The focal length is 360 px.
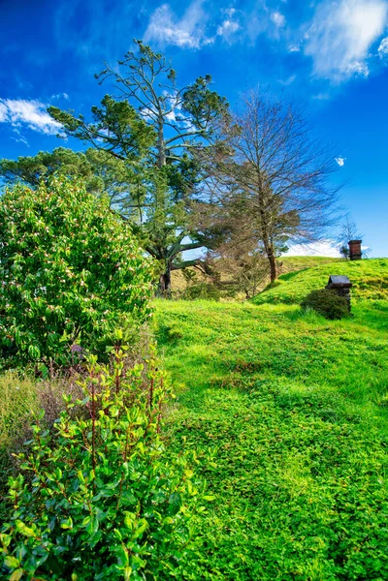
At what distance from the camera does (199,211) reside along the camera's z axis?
1953cm

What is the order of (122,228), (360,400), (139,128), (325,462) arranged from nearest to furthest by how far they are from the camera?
(325,462)
(360,400)
(122,228)
(139,128)

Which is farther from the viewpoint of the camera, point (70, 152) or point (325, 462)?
point (70, 152)

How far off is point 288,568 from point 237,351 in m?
4.66

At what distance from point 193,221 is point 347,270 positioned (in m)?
8.46

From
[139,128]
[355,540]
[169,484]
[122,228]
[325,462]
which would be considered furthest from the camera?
[139,128]

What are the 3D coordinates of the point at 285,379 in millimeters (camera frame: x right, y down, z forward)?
(1527, 1479, 5961)

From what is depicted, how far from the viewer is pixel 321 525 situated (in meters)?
3.01

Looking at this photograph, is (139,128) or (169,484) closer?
(169,484)

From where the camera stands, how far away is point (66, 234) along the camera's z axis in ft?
20.8

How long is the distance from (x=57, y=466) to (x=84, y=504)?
66cm

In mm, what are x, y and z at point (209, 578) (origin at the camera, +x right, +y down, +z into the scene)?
(109, 2098, 2602)

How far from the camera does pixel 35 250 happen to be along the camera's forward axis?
5.81 m

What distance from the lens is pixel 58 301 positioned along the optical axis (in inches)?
225

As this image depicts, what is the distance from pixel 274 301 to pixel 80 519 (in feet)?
38.4

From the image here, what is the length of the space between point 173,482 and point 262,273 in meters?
20.0

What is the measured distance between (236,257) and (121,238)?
13563 mm

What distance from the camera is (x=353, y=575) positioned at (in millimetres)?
2596

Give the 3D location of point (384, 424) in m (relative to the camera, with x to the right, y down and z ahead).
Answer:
(2.41, 1.70, 4.52)

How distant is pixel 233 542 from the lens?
2906 mm

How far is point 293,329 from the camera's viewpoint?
871 cm

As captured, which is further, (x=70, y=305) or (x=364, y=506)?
(x=70, y=305)

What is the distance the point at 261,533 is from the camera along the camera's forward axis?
9.80 ft
